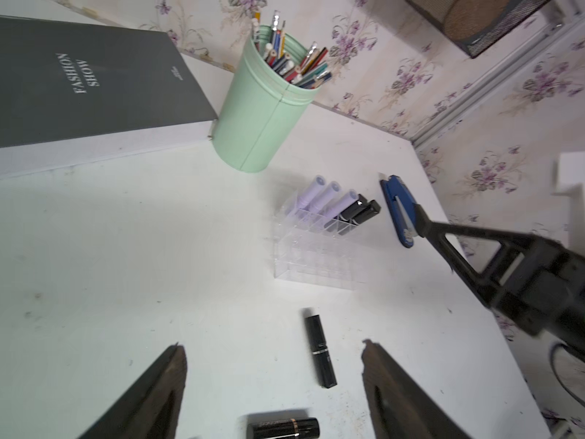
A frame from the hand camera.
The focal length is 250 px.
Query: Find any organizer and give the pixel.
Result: (313,266)
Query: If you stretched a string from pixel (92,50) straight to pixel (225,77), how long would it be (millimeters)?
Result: distance from pixel (92,50) to pixel (225,77) is roughly 224 mm
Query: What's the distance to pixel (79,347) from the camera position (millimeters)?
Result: The camera is separated from pixel (79,347) by 206 mm.
